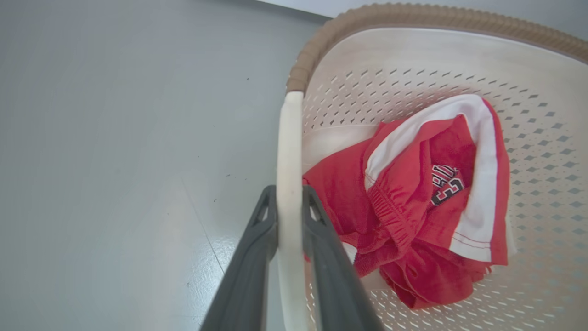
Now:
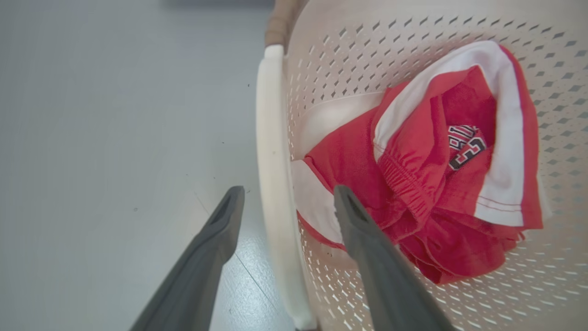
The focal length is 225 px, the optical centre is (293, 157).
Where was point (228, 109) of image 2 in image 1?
[231, 99]
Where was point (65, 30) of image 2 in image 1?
out of view
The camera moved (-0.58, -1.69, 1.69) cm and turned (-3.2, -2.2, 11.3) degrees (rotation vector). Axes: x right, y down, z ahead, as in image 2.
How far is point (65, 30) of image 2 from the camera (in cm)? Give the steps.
Match in image 1: out of view, so can't triangulate
Estimated depth ≈ 27.9 cm
